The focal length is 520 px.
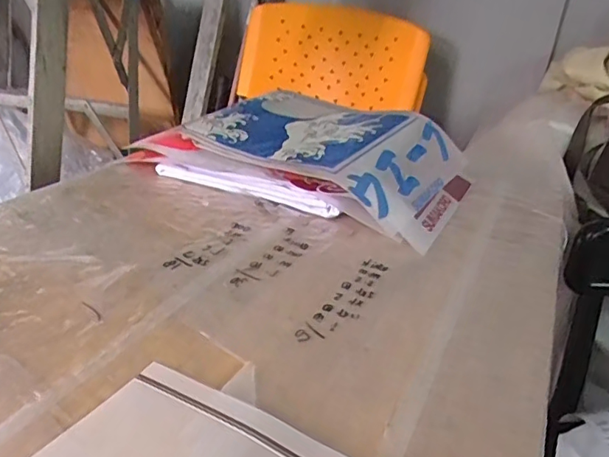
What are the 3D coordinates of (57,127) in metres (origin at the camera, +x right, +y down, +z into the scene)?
(-0.539, -0.222, 1.147)

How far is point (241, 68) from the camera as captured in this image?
1432 millimetres

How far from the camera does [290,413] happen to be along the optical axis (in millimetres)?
330

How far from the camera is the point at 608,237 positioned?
73.8 centimetres

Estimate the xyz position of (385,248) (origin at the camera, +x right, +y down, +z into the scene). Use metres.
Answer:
(0.083, 0.020, 0.542)

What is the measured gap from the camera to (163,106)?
151.8cm

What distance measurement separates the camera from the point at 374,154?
0.596 m

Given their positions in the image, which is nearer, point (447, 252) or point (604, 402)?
point (447, 252)

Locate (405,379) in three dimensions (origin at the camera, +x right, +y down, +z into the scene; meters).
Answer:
(0.071, 0.106, 0.368)

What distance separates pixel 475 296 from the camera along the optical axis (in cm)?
47.7

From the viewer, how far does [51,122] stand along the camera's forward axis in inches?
44.73

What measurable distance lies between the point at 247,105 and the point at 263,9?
709 millimetres

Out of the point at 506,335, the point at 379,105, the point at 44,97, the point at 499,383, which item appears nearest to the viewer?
the point at 499,383

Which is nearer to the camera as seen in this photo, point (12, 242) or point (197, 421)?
point (197, 421)

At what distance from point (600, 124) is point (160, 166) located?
80.0 cm

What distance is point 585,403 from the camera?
0.870 metres

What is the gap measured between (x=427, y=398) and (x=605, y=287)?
0.548 m

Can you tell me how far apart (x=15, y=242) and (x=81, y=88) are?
1.347 meters

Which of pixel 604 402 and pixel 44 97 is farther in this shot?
pixel 44 97

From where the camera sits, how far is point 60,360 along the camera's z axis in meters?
0.359

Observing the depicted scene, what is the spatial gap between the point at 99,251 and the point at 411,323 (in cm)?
29.2

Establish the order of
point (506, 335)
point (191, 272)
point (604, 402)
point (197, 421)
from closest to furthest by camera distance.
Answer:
point (197, 421) < point (506, 335) < point (191, 272) < point (604, 402)

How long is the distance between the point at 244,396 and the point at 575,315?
2.120ft
